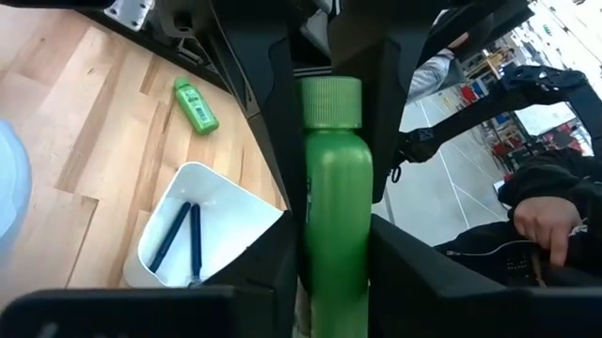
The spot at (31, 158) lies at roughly 32.0 centimeters from the camera.
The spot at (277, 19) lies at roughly 7.7 centimeters from the camera.
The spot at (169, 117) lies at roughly 46.4 centimeters from the camera.
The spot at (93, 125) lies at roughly 38.1 centimeters from the camera.
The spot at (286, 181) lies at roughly 9.0 centimeters from the camera.
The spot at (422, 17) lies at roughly 9.2 centimeters from the camera.
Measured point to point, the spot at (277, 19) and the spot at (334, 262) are 6.9 centimeters apart.
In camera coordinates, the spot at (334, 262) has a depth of 9.0 centimeters.
